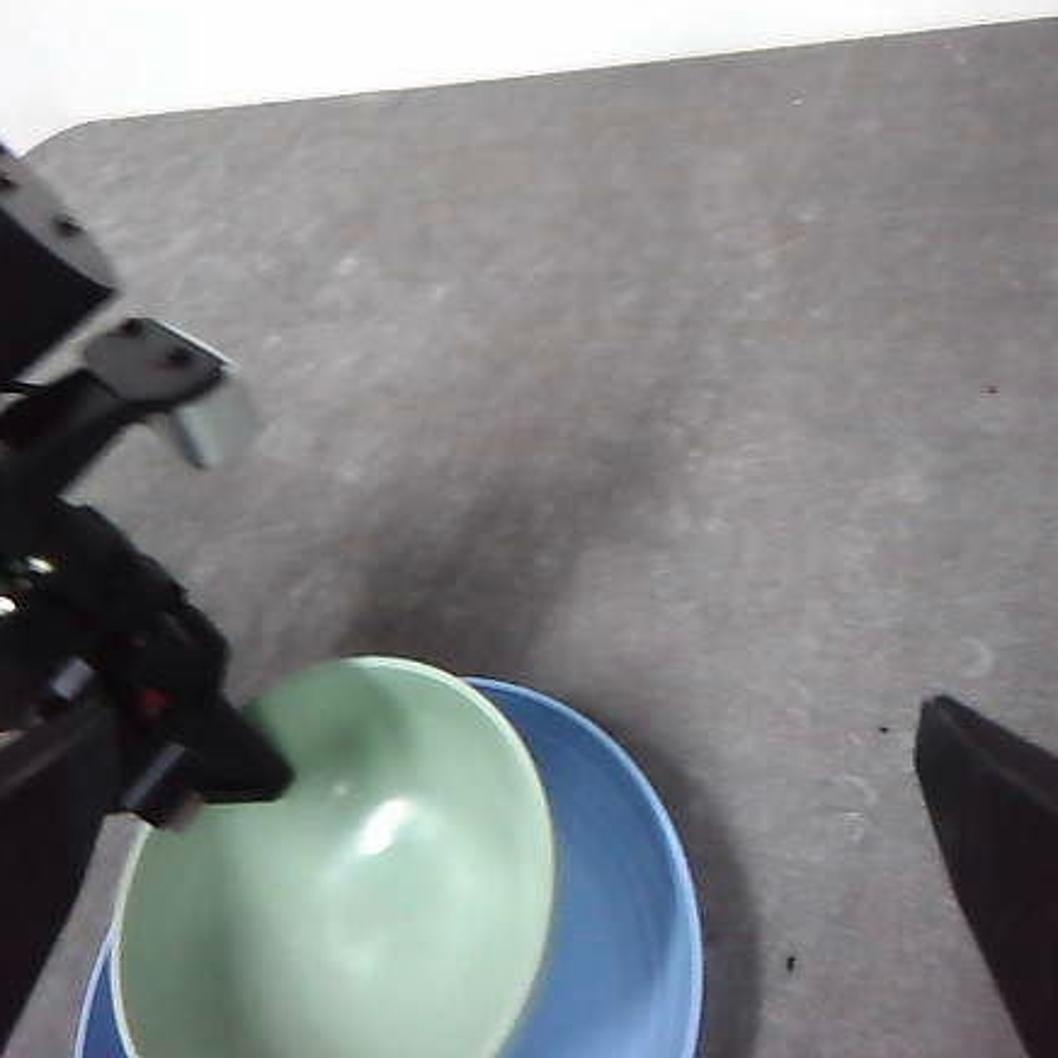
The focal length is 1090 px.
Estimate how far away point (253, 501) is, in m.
0.532
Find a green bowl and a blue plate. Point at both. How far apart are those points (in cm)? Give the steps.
Green bowl: pixel (353, 918), depth ≈ 34.2 cm
Blue plate: pixel (622, 983), depth ≈ 32.7 cm
Difference in the image plane ≈ 8.3 cm
Depth difference = 34.2 − 32.7 = 1.5 cm
Distance = √(difference in the image plane² + depth difference²) = √(8.3² + 1.5²) = 8.4 cm
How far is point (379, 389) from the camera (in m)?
0.563
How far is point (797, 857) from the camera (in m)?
0.338
